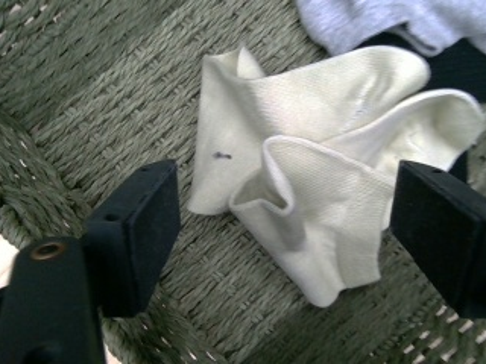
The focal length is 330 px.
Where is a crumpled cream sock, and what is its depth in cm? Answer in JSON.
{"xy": [322, 188], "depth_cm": 13.6}
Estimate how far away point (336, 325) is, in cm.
18.4
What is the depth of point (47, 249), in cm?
6.9
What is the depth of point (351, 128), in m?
0.127
